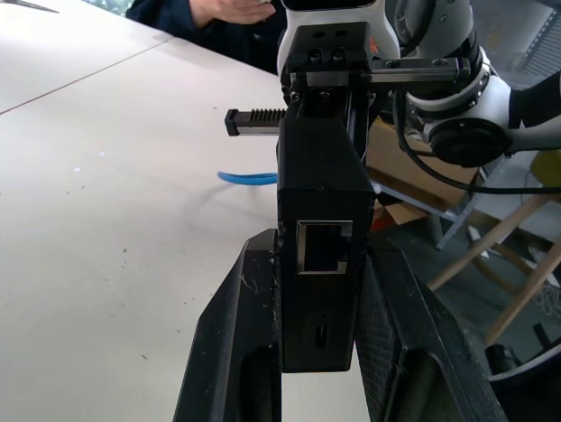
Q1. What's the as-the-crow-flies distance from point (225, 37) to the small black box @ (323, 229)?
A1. 79.2 cm.

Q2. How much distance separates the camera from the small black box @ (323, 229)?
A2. 7.7 cm.

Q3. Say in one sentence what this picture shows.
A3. A robot gripper holds a black object with a square port over a light-coloured table, with another robot arm and part of a person nearby.

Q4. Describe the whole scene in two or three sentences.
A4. Black gripper fingers hold a dark box-shaped object with a metal-rimmed port above a pale tabletop. A short piece of blue cable or tubing is on the table, and part of a person in dark clothing can be seen at the top. On the right are white and black robot arm parts, with a brown box and wooden legs in the background.

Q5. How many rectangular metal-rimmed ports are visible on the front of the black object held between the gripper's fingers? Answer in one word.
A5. One

